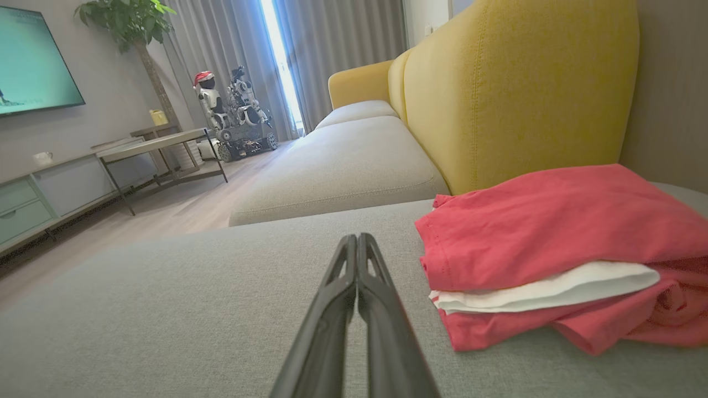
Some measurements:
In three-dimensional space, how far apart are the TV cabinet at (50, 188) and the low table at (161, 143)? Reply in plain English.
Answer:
The straight-line distance between the TV cabinet at (50, 188) and the low table at (161, 143) is 762 millimetres.
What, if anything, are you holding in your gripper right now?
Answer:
My gripper is closed and isn't holding anything.
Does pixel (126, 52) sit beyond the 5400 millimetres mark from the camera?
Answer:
No
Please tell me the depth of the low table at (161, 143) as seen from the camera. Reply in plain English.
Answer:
The picture puts the low table at (161, 143) at a depth of 1950 millimetres.
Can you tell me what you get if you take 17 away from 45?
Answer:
It's 28.
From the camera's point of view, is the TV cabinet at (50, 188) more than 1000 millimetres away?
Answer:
Yes
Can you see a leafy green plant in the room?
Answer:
Yes, near the curtains.
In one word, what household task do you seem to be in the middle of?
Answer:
Tidying
